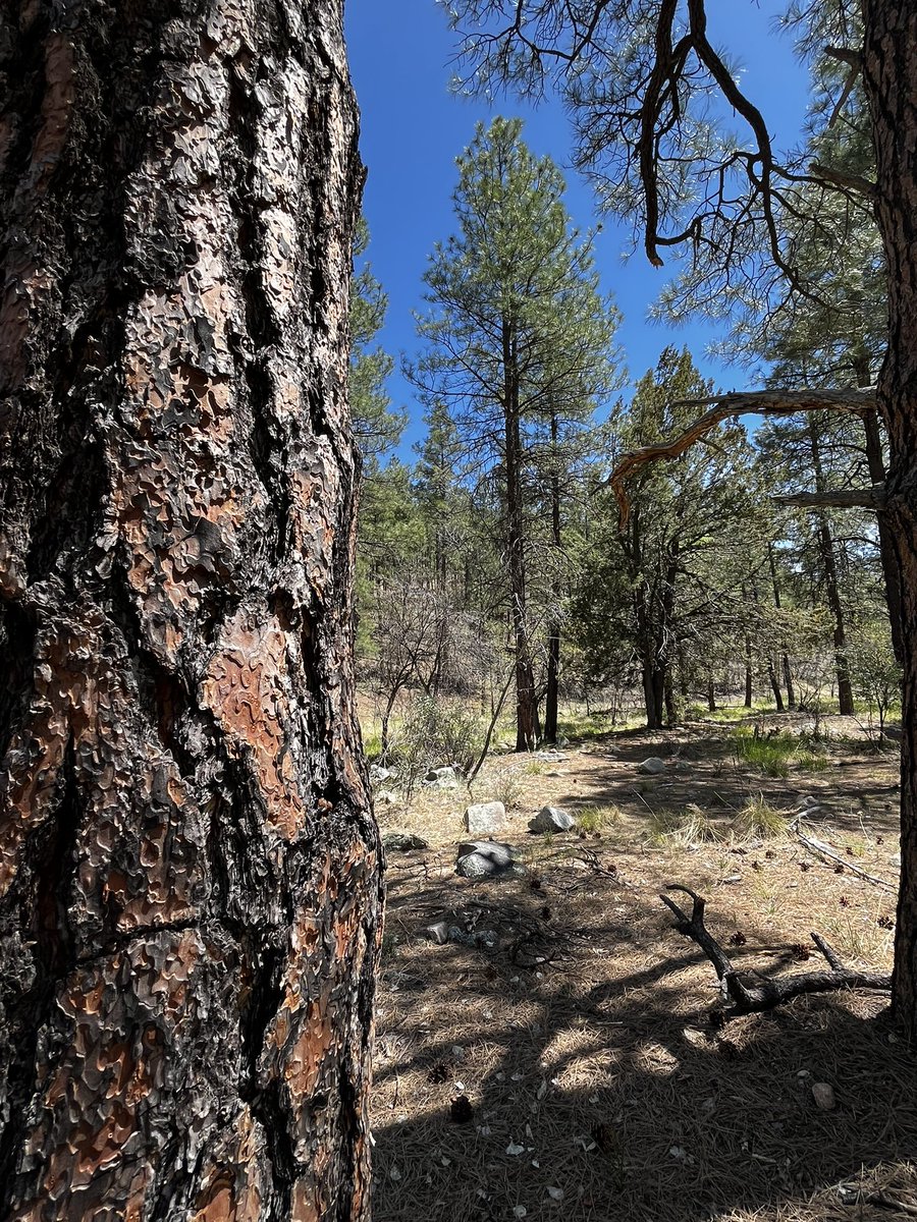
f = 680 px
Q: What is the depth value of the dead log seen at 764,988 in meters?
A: Estimated at 3.10 m.
